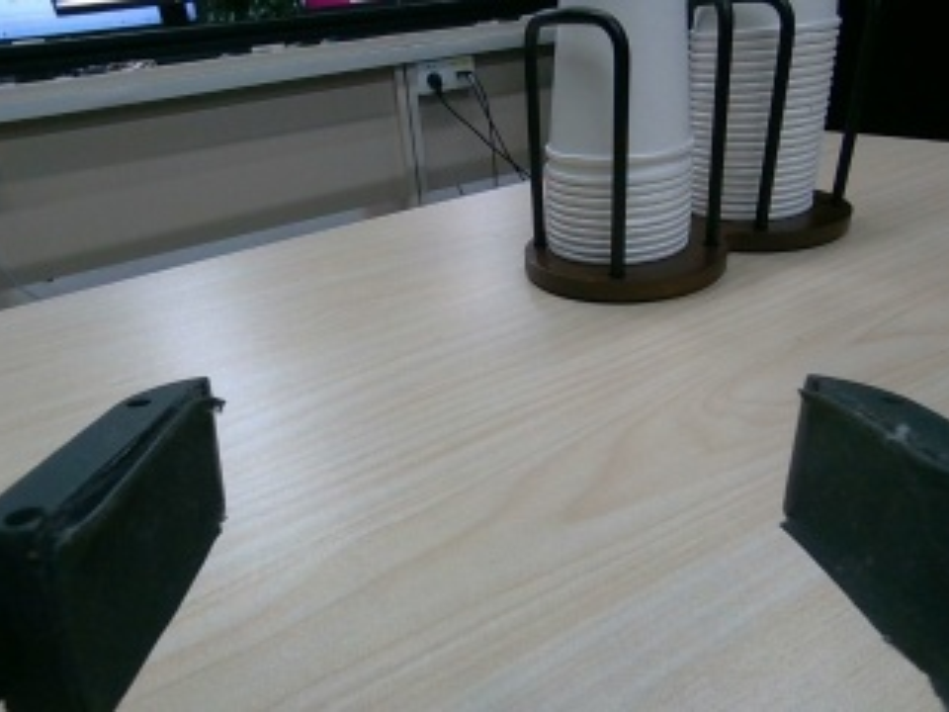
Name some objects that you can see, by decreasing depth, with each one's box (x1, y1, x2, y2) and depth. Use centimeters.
white power outlet: [412, 56, 474, 95]; 155.5 cm
black wire cup holder: [688, 0, 878, 252]; 35.7 cm
black wire cup holder: [525, 9, 727, 303]; 32.4 cm
stack of white cups: [691, 0, 839, 220]; 32.0 cm
stack of white cups: [543, 0, 694, 264]; 30.9 cm

